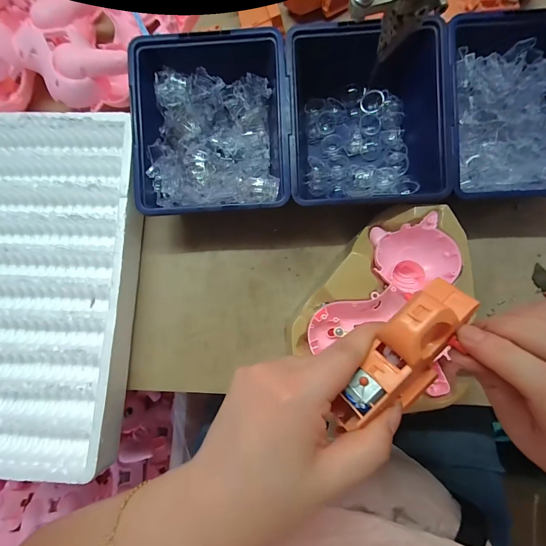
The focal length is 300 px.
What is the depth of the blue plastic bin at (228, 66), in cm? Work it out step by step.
Endpoints: (208, 31), (208, 210)
Physical span ~ 18.0 cm
Span in pixels = 210 - 31 = 179 px
Depth = focal length * physical span / span in pixels = 300 * 18.0 / 179 = 30.2 cm
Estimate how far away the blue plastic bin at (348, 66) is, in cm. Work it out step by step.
Endpoints: (365, 21), (365, 204)
Physical span ~ 18.2 cm
Span in pixels = 204 - 21 = 183 px
Depth = focal length * physical span / span in pixels = 300 * 18.2 / 183 = 29.8 cm
